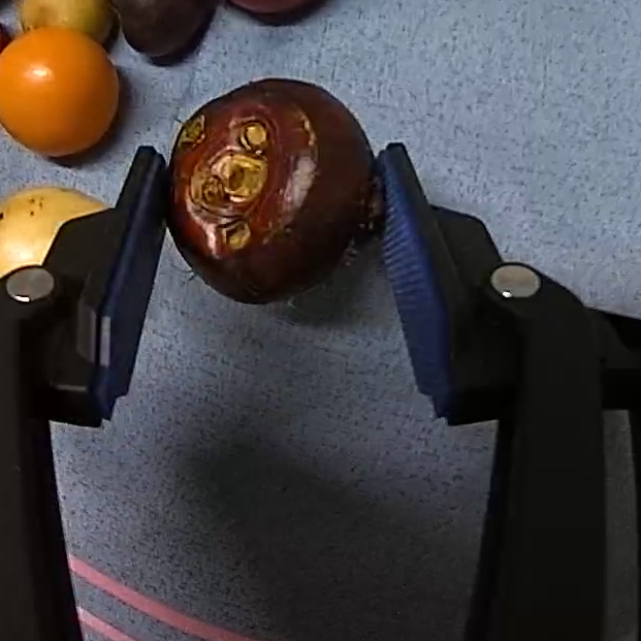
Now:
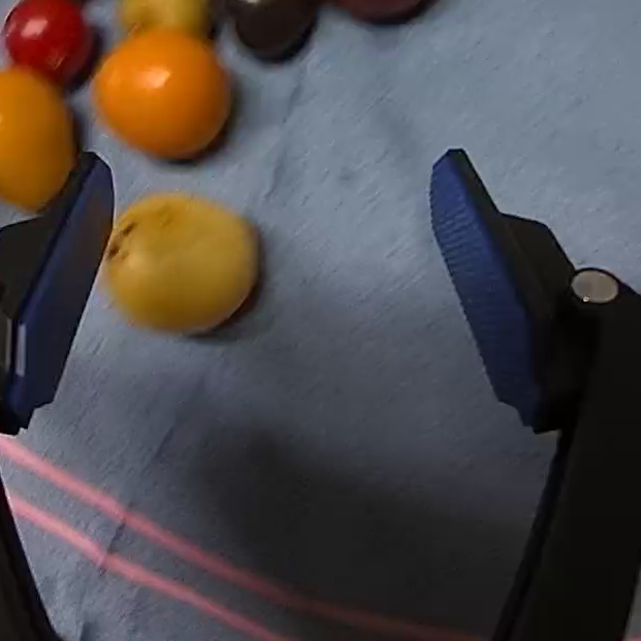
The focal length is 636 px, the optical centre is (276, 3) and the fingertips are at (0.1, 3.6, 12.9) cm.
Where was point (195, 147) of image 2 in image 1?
[82, 143]
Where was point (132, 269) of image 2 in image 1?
out of view
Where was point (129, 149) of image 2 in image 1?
[16, 145]
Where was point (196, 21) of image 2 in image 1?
[91, 19]
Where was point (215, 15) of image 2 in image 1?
[113, 14]
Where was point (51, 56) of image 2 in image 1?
out of view
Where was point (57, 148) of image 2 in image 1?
out of view
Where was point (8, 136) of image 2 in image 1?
out of view
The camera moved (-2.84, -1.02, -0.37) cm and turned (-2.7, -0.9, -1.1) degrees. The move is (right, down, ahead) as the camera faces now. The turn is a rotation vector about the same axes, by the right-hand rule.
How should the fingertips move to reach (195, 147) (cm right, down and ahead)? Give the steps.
Match in image 1: (82, 143)
Lens distortion: too large to triangulate
Depth: about 16.9 cm
Right of the camera = (x - centre x) * depth / focal length = (195 - 276) * 16.9 / 636 = -2.2 cm
Down from the camera = (y - centre y) * depth / focal length = (147 - 3) * 16.9 / 636 = 3.8 cm
Offset = (right, down, depth) - fingertips = (-2.2, 3.8, 16.9) - (0.1, 3.6, 12.9) = (-2.3, 0.2, 4.0) cm
Would the fingertips close on that exact spot? no
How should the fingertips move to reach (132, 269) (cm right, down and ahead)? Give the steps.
Match in image 1: out of view, so can't triangulate
Depth: about 13.1 cm
Right of the camera: about -3.2 cm
Down from the camera: about 6.0 cm
Offset = (right, down, depth) - fingertips = (-3.2, 6.0, 13.1) - (0.1, 3.6, 12.9) = (-3.3, 2.4, 0.2) cm
Would the fingertips close on that exact spot? no
